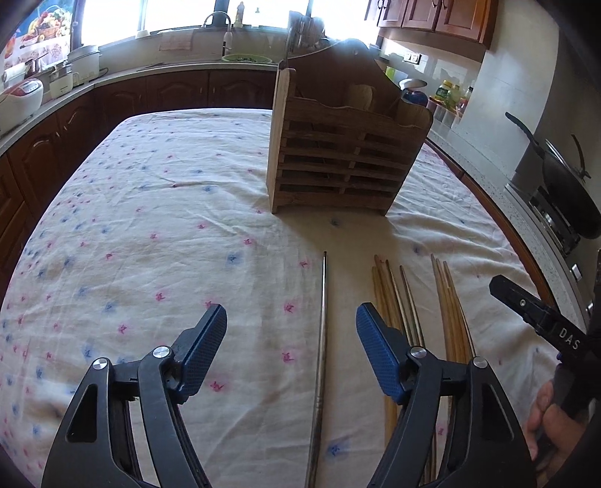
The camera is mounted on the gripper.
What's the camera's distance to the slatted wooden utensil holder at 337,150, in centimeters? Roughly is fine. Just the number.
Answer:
19
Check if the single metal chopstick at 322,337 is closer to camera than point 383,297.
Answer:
Yes.
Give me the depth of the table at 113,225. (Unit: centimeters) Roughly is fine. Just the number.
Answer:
18
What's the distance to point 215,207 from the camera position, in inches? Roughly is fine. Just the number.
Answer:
9
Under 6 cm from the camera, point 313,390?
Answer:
No.
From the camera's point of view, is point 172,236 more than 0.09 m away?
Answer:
Yes.
